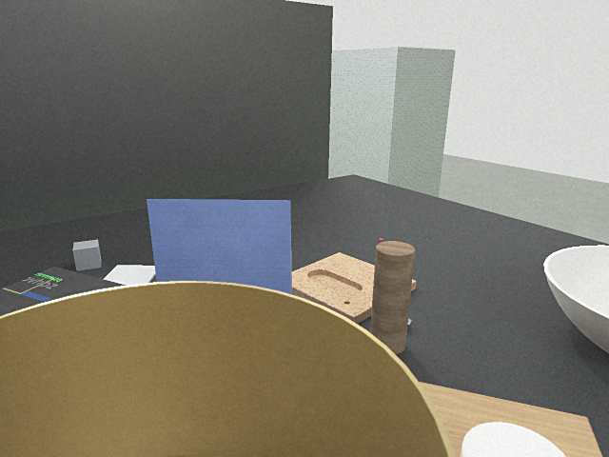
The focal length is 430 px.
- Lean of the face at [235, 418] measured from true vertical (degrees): 18
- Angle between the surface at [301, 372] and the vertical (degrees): 7
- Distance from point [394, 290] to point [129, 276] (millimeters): 284
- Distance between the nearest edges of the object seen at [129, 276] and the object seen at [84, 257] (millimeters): 18
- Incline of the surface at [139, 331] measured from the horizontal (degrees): 86
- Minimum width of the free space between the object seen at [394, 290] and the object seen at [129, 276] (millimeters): 230
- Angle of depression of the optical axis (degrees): 20
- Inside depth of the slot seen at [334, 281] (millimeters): 6
